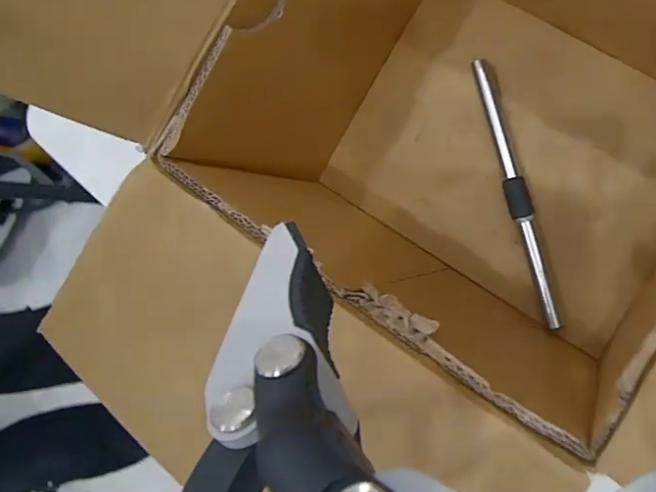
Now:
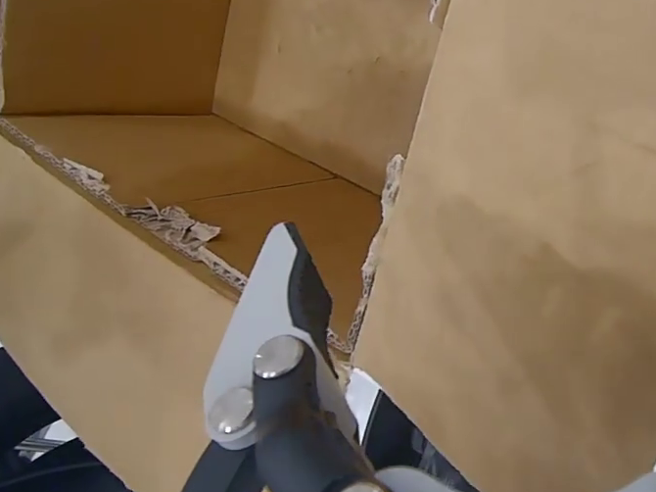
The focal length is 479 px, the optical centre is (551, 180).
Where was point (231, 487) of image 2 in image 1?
on the gripper
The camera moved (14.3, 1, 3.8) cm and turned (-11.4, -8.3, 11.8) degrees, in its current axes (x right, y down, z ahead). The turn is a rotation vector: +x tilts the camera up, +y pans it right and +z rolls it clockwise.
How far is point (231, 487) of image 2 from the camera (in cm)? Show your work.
Match in image 1: it moves with the camera, so can't triangulate
Depth by eye: about 7.6 cm
